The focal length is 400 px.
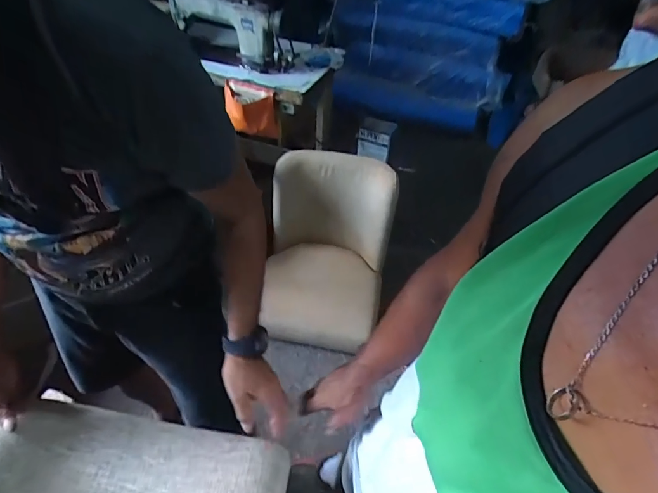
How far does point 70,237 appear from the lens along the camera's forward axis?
493 mm

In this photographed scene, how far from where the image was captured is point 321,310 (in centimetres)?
163.0

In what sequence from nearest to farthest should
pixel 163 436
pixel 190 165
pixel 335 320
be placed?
pixel 190 165
pixel 163 436
pixel 335 320

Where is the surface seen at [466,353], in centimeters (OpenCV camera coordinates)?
(10.2, 7.9, 29.5)

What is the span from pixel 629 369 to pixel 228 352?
0.557m

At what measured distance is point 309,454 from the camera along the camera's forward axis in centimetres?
133.3

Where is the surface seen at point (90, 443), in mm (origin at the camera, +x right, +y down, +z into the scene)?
(-394, 325, 655)

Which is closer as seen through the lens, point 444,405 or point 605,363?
point 605,363

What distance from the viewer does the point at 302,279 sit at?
1.644 metres

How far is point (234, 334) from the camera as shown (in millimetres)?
627

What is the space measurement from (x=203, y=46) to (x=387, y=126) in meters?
0.908

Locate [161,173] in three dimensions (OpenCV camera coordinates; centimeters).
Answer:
(-18.4, -8.1, 43.7)

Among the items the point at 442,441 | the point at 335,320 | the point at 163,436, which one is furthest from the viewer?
the point at 335,320

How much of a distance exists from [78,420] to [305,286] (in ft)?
3.355

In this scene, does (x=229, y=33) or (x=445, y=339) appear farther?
(x=229, y=33)

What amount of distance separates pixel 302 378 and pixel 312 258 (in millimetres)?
491

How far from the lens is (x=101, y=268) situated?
55.4cm

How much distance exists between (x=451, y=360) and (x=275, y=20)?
4.476ft

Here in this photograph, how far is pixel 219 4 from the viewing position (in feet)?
4.997

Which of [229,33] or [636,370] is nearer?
[636,370]

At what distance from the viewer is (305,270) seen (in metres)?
1.659

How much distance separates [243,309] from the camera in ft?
2.050

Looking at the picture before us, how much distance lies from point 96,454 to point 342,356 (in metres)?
1.017
